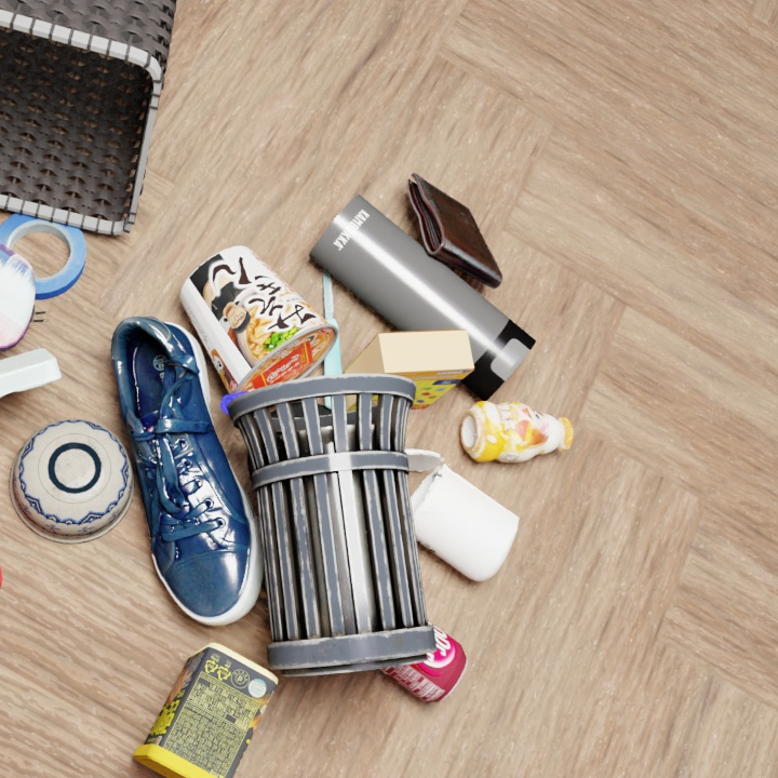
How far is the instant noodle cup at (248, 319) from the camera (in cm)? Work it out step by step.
Edges: (195, 269), (309, 373)
Actual size parallel to the image plane ≈ 15.1 cm
Size in the image = √((309 - 195)² + (373 - 269)²) = 154 px
Focal length ≈ 990 px
Distance = focal length · actual size / size in the image = 990 · 15.1 / 154 = 97.1 cm
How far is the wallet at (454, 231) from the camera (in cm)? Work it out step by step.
Edges: (412, 174), (497, 287)
Actual size parallel to the image plane ≈ 15.0 cm
Size in the image = √((497 - 412)² + (287 - 174)²) = 141 px
Distance = focal length · actual size / size in the image = 990 · 15.0 / 141 = 105.3 cm
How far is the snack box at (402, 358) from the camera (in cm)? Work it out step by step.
Edges: (344, 372), (473, 368)
Actual size parallel to the image plane ≈ 12.7 cm
Size in the image = √((473 - 344)² + (372 - 368)²) = 129 px
Distance = focal length · actual size / size in the image = 990 · 12.7 / 129 = 97.5 cm
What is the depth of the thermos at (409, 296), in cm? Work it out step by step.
Edges: (330, 223), (514, 372)
Actual size parallel to the image plane ≈ 24.5 cm
Size in the image = √((514 - 330)² + (372 - 223)²) = 237 px
Distance = focal length · actual size / size in the image = 990 · 24.5 / 237 = 102.3 cm
